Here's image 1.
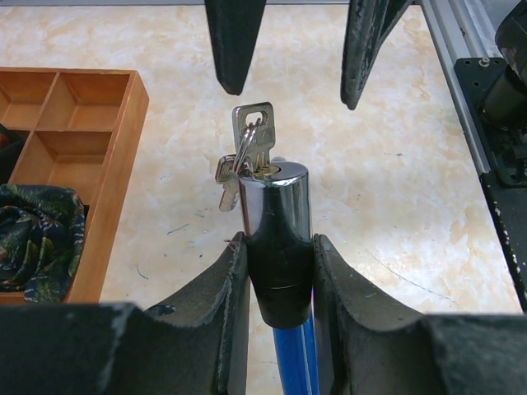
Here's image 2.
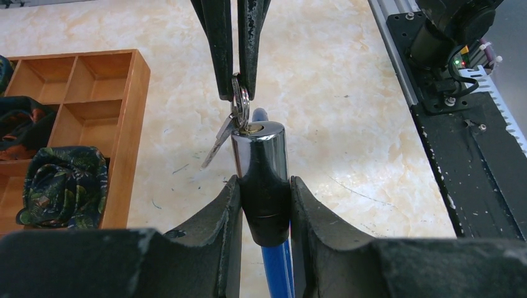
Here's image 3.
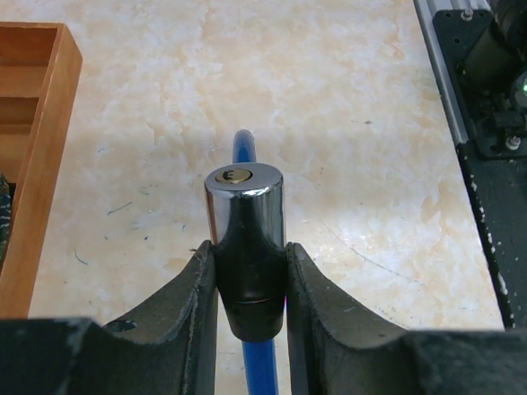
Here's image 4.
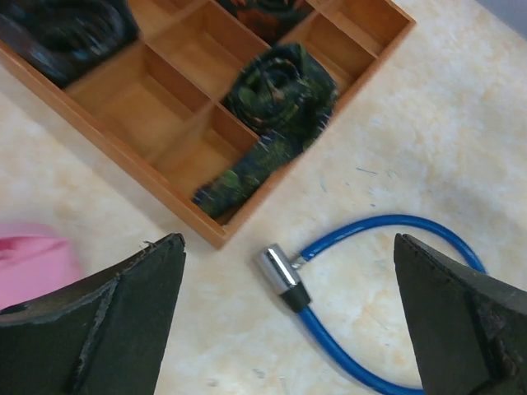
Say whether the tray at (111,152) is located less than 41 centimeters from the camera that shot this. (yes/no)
Yes.

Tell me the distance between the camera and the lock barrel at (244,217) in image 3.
Approx. 11.2 centimeters.

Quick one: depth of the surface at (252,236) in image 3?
Approx. 11.5 centimeters.

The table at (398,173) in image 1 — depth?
Approx. 39.4 centimeters.

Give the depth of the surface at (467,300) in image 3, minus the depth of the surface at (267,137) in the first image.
21.6 centimeters.

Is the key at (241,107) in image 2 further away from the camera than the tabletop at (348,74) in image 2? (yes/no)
No.

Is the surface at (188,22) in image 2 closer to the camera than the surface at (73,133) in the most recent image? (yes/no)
No.

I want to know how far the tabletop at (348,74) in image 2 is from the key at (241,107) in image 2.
Approx. 34.9 centimeters.

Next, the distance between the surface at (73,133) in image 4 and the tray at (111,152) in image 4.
Approx. 5.3 centimeters.

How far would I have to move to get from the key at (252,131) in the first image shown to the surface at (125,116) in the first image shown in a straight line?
Approx. 31.7 centimeters.

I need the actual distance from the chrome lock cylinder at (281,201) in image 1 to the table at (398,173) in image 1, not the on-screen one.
Approx. 31.8 centimeters.

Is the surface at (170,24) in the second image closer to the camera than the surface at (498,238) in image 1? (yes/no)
No.

